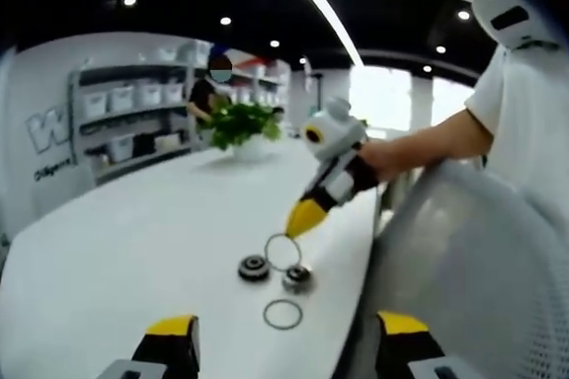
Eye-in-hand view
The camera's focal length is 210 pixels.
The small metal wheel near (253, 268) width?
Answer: 4.1 cm
